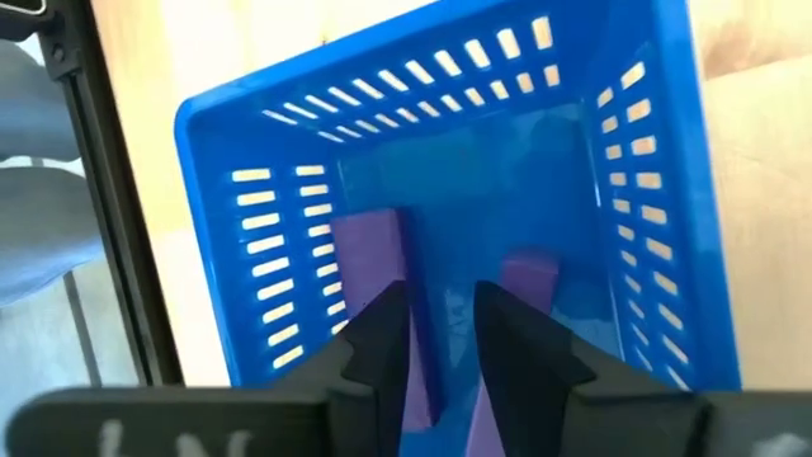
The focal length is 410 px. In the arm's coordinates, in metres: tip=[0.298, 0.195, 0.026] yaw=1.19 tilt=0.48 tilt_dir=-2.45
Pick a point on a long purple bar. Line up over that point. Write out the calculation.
Long purple bar: pixel (368, 274)
Going straight down, the gripper lands at: (473, 270)
Error right in the picture ≈ -0.031 m
Error up in the picture ≈ -0.001 m
Picture right, in the arm's axes = (cos(yaw), sin(yaw)) = (cos(1.19), sin(1.19)) = (0.372, 0.928)
Picture up, in the arm's axes = (-sin(yaw), cos(yaw)) = (-0.928, 0.372)
Move = error right × picture right + error up × picture up = -0.031 × (0.372, 0.928) + (-0.001) × (-0.928, 0.372) = (-0.011, -0.029) m
New position = tip + move = (0.298, 0.195) + (-0.011, -0.029) = (0.287, 0.166) m
Distance to move = √((-0.011)² + (-0.029)²) = 0.031 m
Lined up to begin with (within 0.02 m)? 0.031 ≥ 0.02, so no
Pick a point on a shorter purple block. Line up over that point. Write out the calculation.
Shorter purple block: pixel (528, 279)
Going straight down, the gripper lands at: (473, 270)
Error right in the picture ≈ 0.021 m
Error up in the picture ≈ 0.004 m
Picture right, in the arm's axes = (cos(yaw), sin(yaw)) = (cos(1.19), sin(1.19)) = (0.372, 0.928)
Picture up, in the arm's axes = (-sin(yaw), cos(yaw)) = (-0.928, 0.372)
Move = error right × picture right + error up × picture up = 0.021 × (0.372, 0.928) + 0.004 × (-0.928, 0.372) = (0.004, 0.021) m
New position = tip + move = (0.298, 0.195) + (0.004, 0.021) = (0.302, 0.216) m
Distance to move = √(0.004² + 0.021²) = 0.021 m
Lined up to begin with (within 0.02 m)? 0.021 ≥ 0.02, so no
